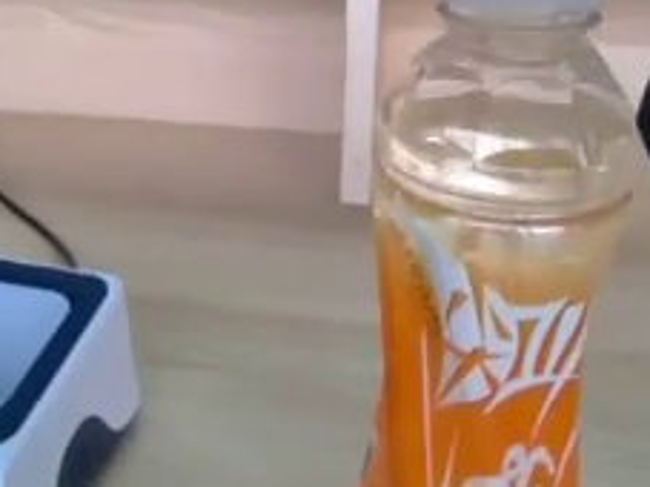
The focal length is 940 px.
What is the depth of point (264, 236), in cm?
52.7
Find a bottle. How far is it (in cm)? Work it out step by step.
Position in the image: (502, 138)
Edges: (376, 228), (614, 241)
Size in pixels = √((614 − 376)² + (241 − 228)²) = 238 px
Physical size ≈ 5.4 cm
Depth = focal length × physical size ÷ size in pixels = 940 × 5.4 ÷ 238 = 21.3 cm
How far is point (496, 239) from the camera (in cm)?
20.4
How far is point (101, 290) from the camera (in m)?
0.358
